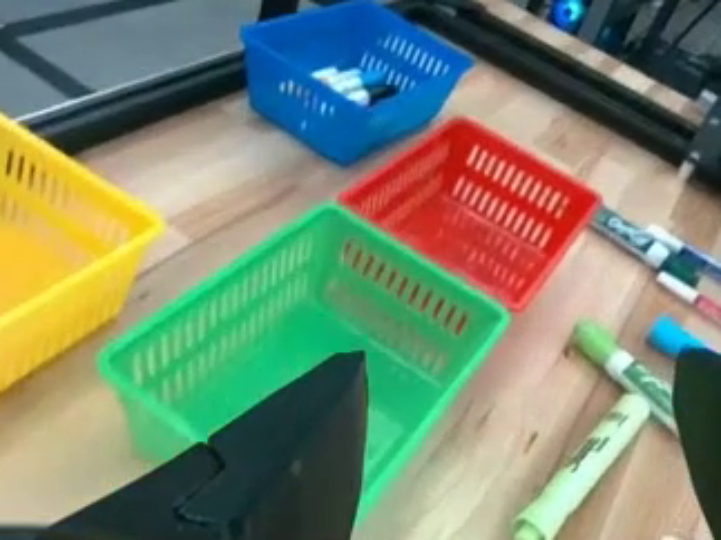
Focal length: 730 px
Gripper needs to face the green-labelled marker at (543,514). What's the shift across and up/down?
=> Pointing the fingers straight at the green-labelled marker at (543,514) calls for a shift of 26 mm right and 161 mm down.
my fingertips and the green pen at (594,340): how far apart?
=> Measured from the fingertips, the green pen at (594,340) is 330 mm away.
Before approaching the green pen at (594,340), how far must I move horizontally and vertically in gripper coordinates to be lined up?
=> The in-plane displacement from the gripper axis to the green pen at (594,340) amounts to 68 mm right and 136 mm down.
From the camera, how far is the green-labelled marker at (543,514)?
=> Along the camera's viewing axis, the green-labelled marker at (543,514) is 322 mm out.
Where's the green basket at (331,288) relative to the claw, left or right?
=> Compared with the jaws, the green basket is off to the left.
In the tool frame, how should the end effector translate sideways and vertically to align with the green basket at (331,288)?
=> To center the green basket at (331,288) on the tool axis, the gripper moves 81 mm left and 91 mm down.
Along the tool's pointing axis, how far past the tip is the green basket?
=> Only counting the approach direction, the green basket is forward of the fingertip plane by 263 mm.
